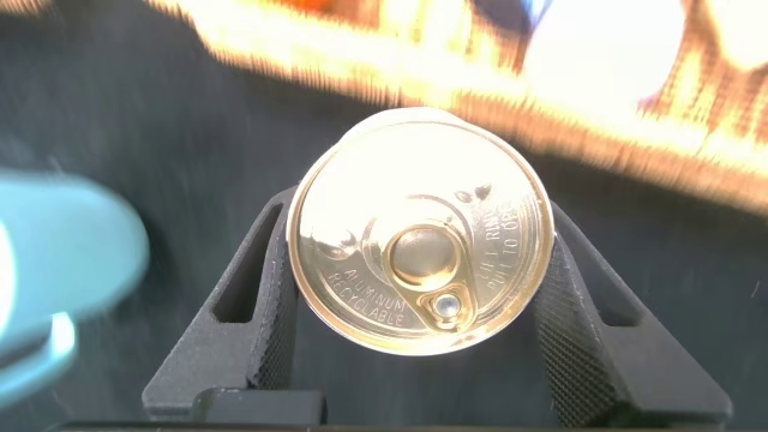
A gripper closing on the tin can at (423,228) needs an opening of about 6.3 centimeters.
